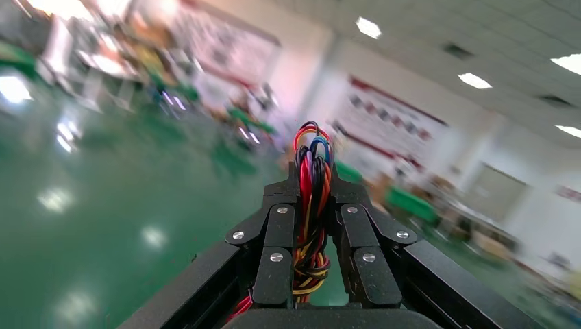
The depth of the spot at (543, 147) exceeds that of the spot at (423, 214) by 0.7 meters.
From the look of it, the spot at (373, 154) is 5.5 meters from the camera.
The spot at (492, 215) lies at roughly 5.3 meters from the camera.
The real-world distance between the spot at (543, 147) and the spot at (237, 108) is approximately 5.4 meters.
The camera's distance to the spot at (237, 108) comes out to 5.3 meters.
